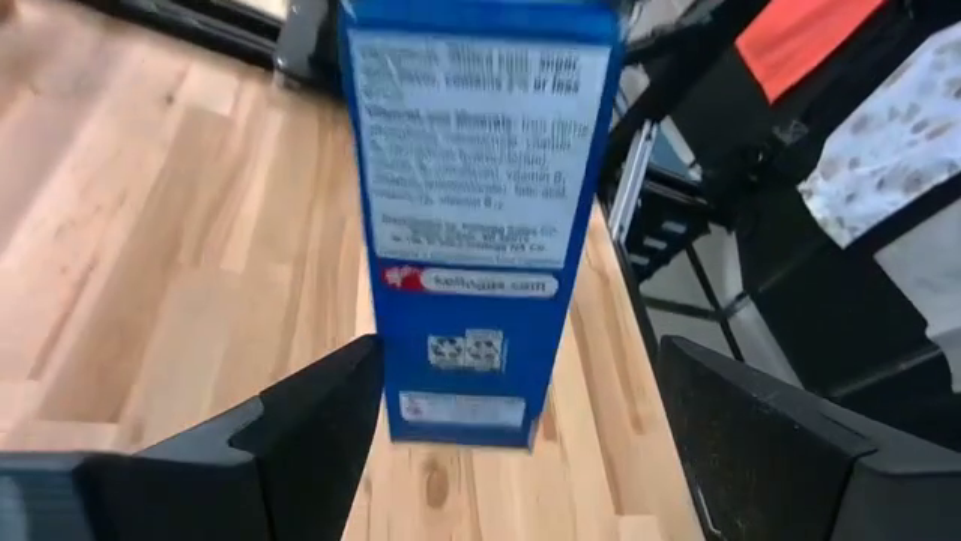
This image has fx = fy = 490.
Please tell me how far I should go up or down in the end effector's frame to center on the box located at column 473, row 211.
Answer:
0.035 m up.
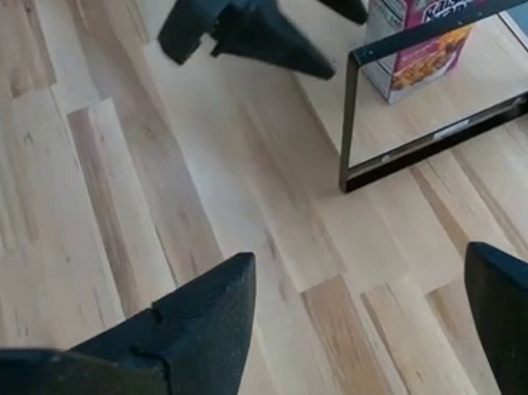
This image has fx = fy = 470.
Please tell me how far I should go up or down in the end effector's frame to center on the pale shelf board located at column 488, row 74.
Answer:
0.003 m up.
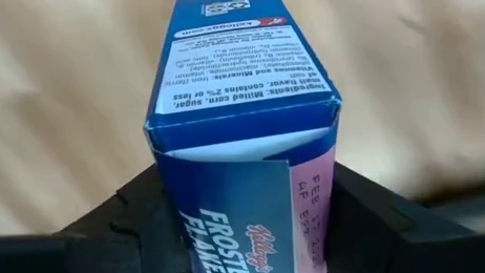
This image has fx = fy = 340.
Please tell me how far I should go up or down in the end effector's frame to center on the box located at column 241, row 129.
Answer:
0.031 m up.
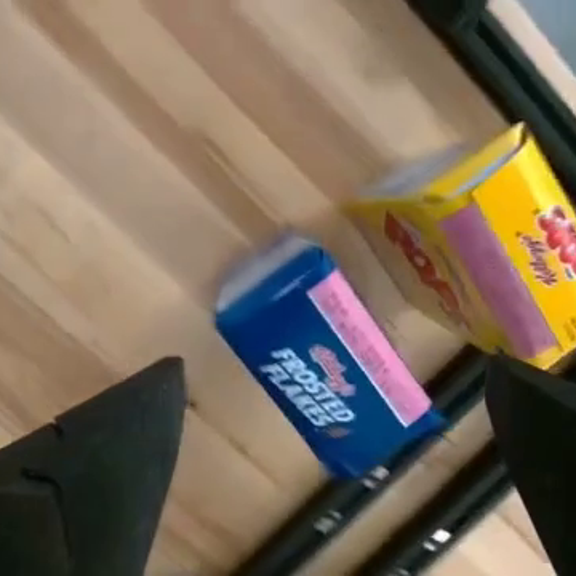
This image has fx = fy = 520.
Please tell me how far I should go up or down in the end effector's frame to center on the yellow box located at column 496, row 255.
Answer:
0.011 m up.
